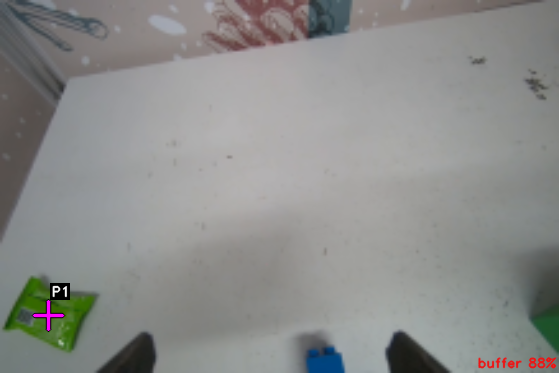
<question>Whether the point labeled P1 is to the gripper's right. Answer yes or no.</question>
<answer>no</answer>
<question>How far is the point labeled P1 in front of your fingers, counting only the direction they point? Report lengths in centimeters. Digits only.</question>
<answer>12.1</answer>
